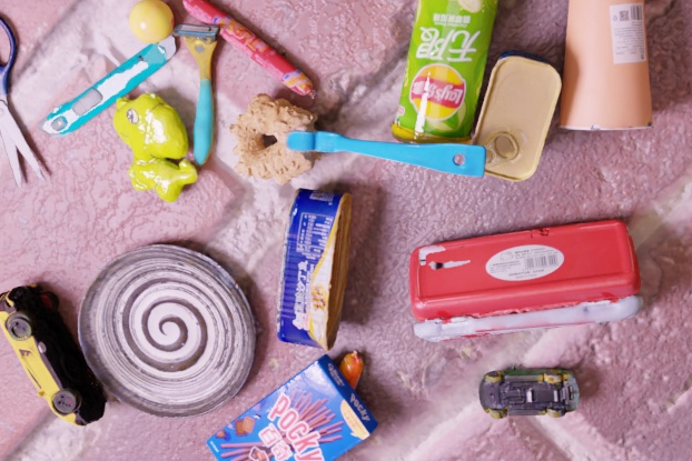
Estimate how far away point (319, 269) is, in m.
0.907
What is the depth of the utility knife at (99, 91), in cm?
95.7
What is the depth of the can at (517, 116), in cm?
87.1
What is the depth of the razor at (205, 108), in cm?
93.6
